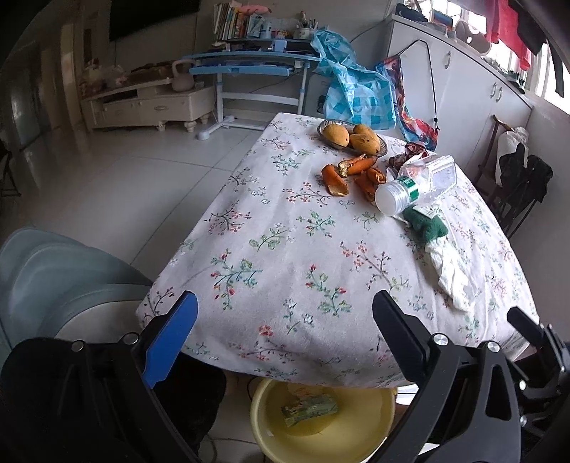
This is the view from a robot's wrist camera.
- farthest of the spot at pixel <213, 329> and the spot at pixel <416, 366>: spot at pixel <213, 329>
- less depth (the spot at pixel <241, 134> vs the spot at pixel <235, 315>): spot at pixel <235, 315>
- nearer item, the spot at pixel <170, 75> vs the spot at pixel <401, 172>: spot at pixel <401, 172>
